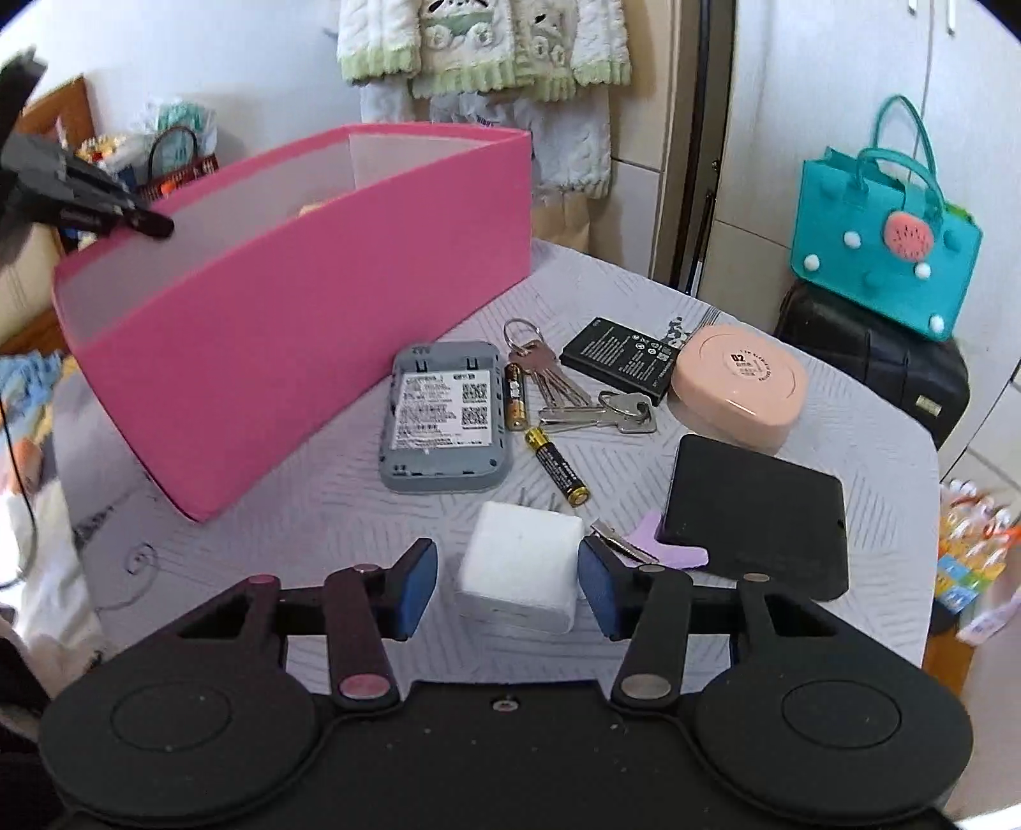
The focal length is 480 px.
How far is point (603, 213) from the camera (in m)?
1.105
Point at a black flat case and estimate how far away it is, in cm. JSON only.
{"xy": [759, 511], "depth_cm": 17.8}
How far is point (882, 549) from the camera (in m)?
0.178
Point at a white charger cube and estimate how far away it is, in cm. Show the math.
Position in the image: (521, 567)
Opposite edges: (511, 626), (532, 508)
Apparent size = sqrt((532 - 511)^2 + (626 - 508)^2) = 120 px
Real size: about 4.4 cm
Depth = focal length * real size / apparent size = 480 * 4.4 / 120 = 17.6 cm
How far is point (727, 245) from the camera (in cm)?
83.1
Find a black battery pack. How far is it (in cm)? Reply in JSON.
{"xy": [619, 355], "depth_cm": 26.8}
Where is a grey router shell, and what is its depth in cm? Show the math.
Position in the image: (441, 421)
Opposite edges: (386, 420), (505, 415)
Apparent size = sqrt((505 - 386)^2 + (420 - 415)^2) = 119 px
Real size: about 6.0 cm
Depth = focal length * real size / apparent size = 480 * 6.0 / 119 = 24.2 cm
